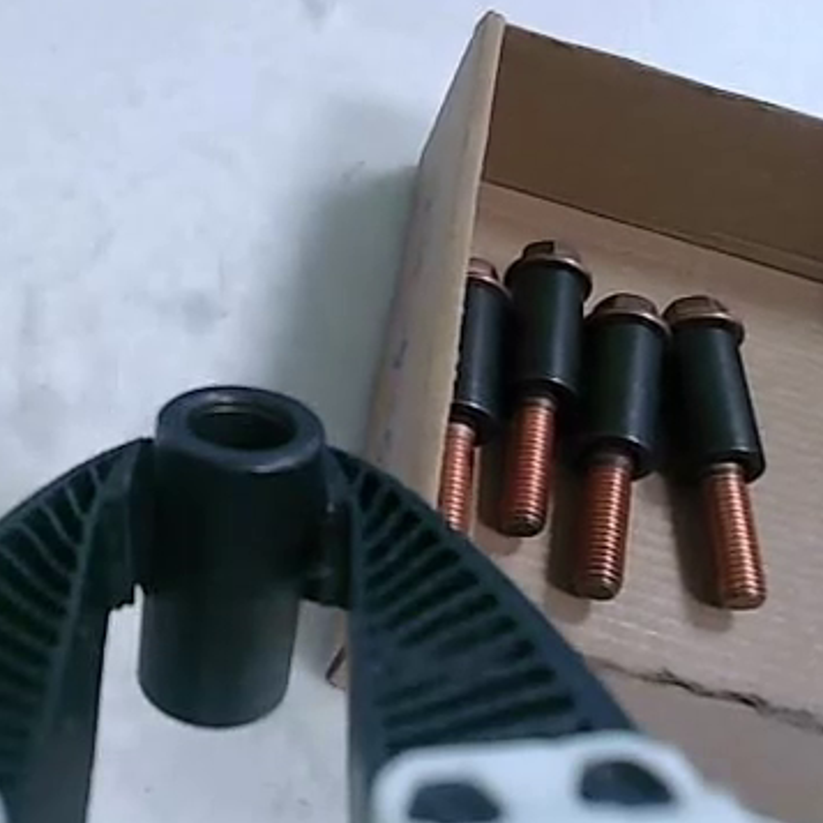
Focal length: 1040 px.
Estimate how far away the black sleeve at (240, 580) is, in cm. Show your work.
Real span ≈ 4.4 cm
Endpoints: (240, 388), (240, 725)
Span in the image = 725 − 388 = 337 px
Depth = focal length × real span ÷ span in the image = 1040 × 4.4 ÷ 337 = 13.6 cm
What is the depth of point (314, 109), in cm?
29.7
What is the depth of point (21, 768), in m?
0.081
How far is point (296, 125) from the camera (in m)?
0.291
